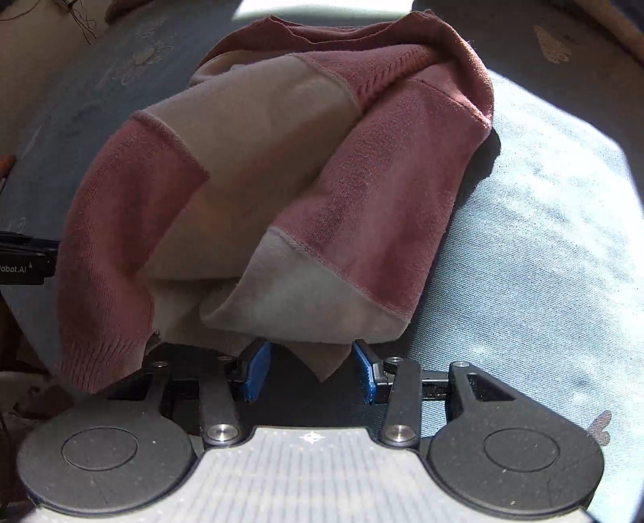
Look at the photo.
### How far does the sweater seen at x=409, y=194 lie from the point of view of this shot in inches? Leave out the unit.
7.7

### distance from camera to point x=514, y=154 in inches? Leave out the unit.
8.9

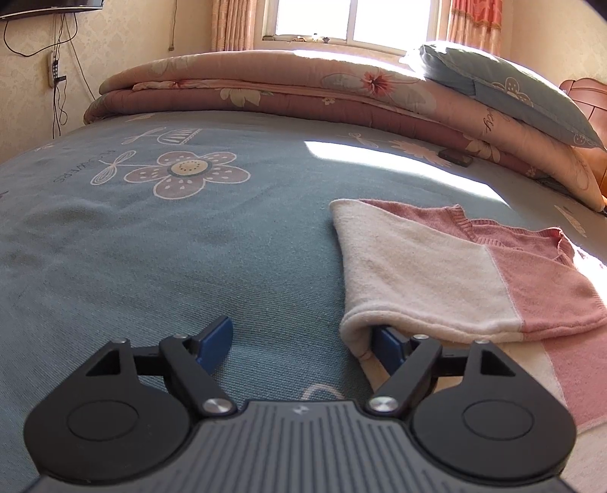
### How far does the blue bedspread seen at x=159, y=242 lie from the point of view of this shot in inches? Leave out the unit.
8.2

### distance from camera to the folded quilt seen at x=288, y=94 in inches? Leave out the unit.
27.5

